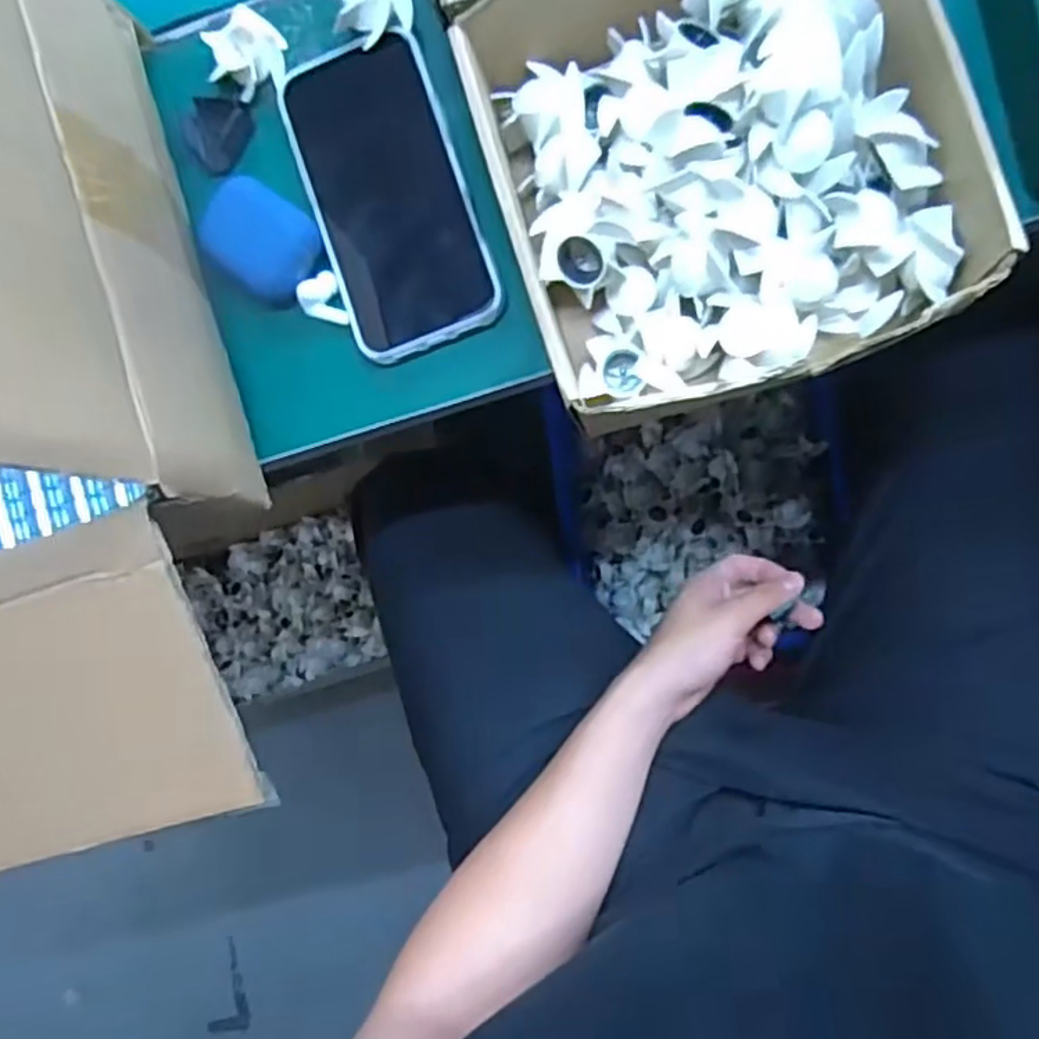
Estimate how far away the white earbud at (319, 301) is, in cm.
43.3
